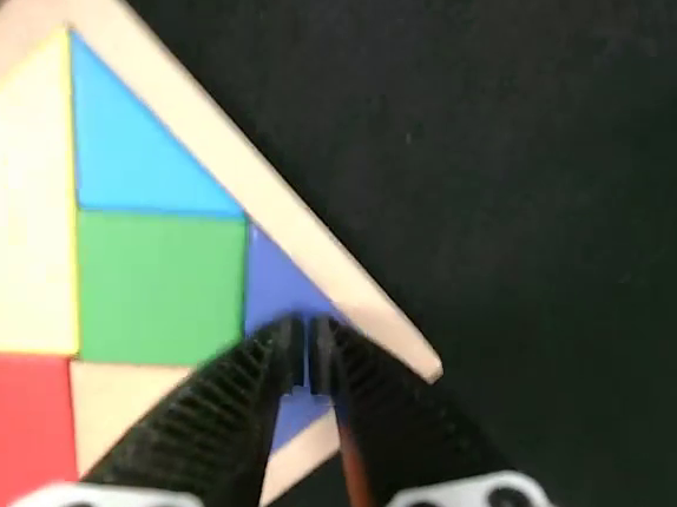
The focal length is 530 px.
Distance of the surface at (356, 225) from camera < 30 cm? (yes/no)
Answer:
Yes
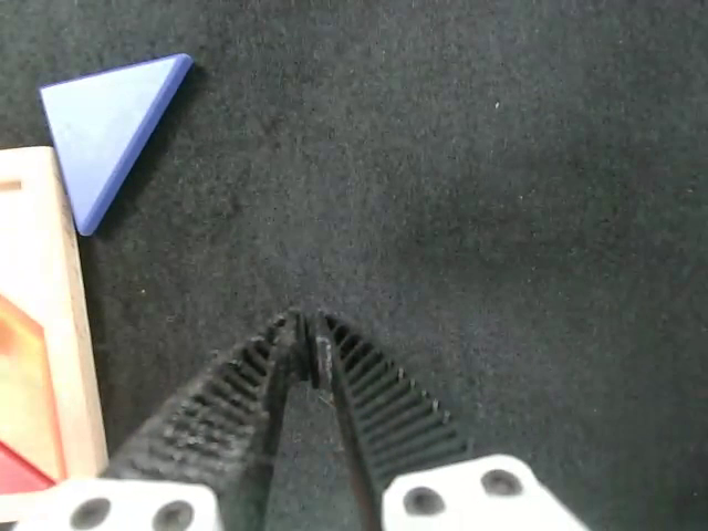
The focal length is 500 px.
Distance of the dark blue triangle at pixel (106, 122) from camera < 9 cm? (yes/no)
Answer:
No
